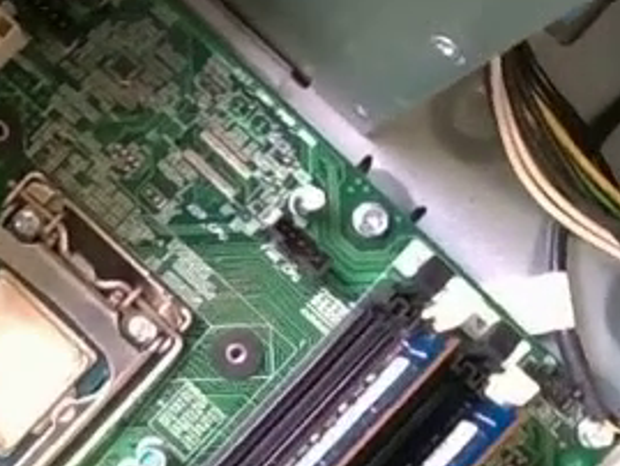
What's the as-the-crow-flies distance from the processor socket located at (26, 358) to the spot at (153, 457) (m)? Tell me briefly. Around 0.037 metres, point to point.
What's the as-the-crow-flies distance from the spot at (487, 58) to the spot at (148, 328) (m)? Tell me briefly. Around 0.099 metres, point to point.
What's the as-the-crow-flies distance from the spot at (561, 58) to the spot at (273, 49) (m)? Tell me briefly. Around 0.069 metres, point to point.
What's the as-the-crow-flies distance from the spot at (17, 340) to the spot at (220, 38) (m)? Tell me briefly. Around 0.084 metres, point to point.
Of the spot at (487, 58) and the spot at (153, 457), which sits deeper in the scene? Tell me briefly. The spot at (153, 457), I'd say.
